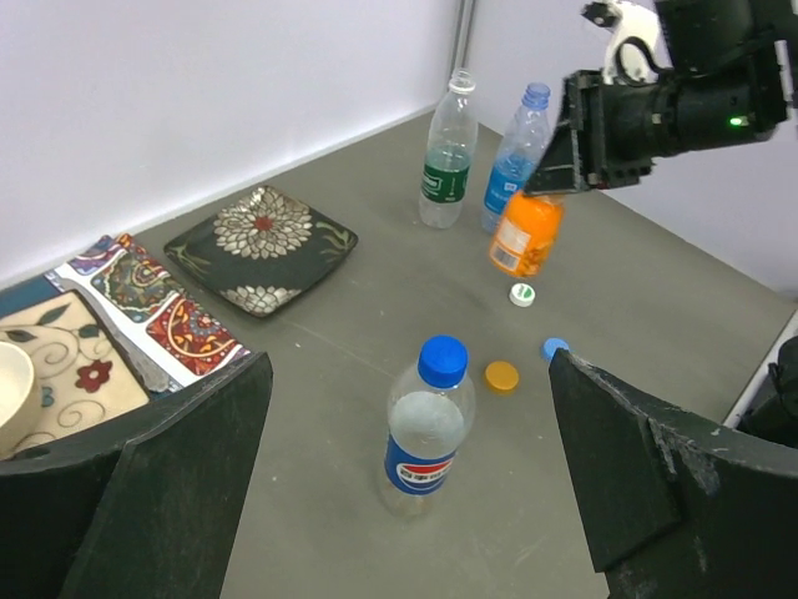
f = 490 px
When handing tools across in bottom-to-top image order, which of the shared orange bottle @ <528, 230> or the blue cap @ <444, 356> passes over first? -> The blue cap
Moving the shared orange bottle @ <528, 230> and the blue cap @ <444, 356> only sideways so that one eclipses the other as seen from the camera, which does the eclipsing, the shared orange bottle @ <528, 230> or the blue cap @ <444, 356>? -> The blue cap
Should the photographer's focus distance for the blue cap @ <444, 356> be set nearer or farther compared with that for the shared orange bottle @ <528, 230>? -> Nearer
If the camera rolled a full turn around its lens axis, which side of the image would the shared orange bottle @ <528, 230> be on, right or left? -> Right
